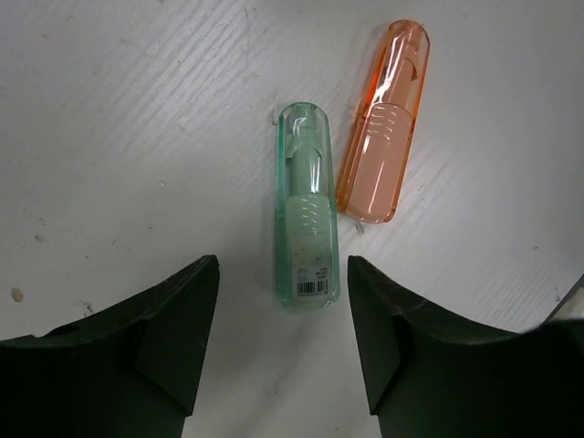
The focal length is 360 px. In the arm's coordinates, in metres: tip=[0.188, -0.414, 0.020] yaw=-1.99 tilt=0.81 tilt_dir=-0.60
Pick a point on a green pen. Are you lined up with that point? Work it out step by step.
Green pen: at (307, 239)
Going straight down, the gripper lands at: (280, 263)
Gap right in the image: about 0.011 m
Gap up in the image: about 0.010 m
Image right, in the arm's axes = (cos(yaw), sin(yaw)) = (cos(-1.99), sin(-1.99)) = (-0.407, -0.913)
Image up, in the arm's axes = (-sin(yaw), cos(yaw)) = (0.913, -0.407)
Move = gap right * image right + gap up * image up = 0.011 * (-0.407, -0.913) + 0.010 * (0.913, -0.407) = (0.005, -0.014) m
Target = tip + move = (0.188, -0.414) + (0.005, -0.014) = (0.193, -0.428) m
Distance to move = sqrt(0.005^2 + (-0.014)^2) = 0.015 m
Lined up (within 0.02 m)? 0.015 < 0.02, so yes
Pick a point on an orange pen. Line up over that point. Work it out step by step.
Orange pen: at (376, 157)
Going straight down, the gripper lands at: (280, 263)
Gap right in the image: about 0.040 m
Gap up in the image: about 0.044 m
Image right, in the arm's axes = (cos(yaw), sin(yaw)) = (cos(-1.99), sin(-1.99)) = (-0.407, -0.913)
Image up, in the arm's axes = (-sin(yaw), cos(yaw)) = (0.913, -0.407)
Move = gap right * image right + gap up * image up = 0.040 * (-0.407, -0.913) + 0.044 * (0.913, -0.407) = (0.024, -0.054) m
Target = tip + move = (0.188, -0.414) + (0.024, -0.054) = (0.212, -0.468) m
Distance to move = sqrt(0.024^2 + (-0.054)^2) = 0.059 m
Lined up before the move (within 0.02 m)? 0.059 >= 0.02, so no
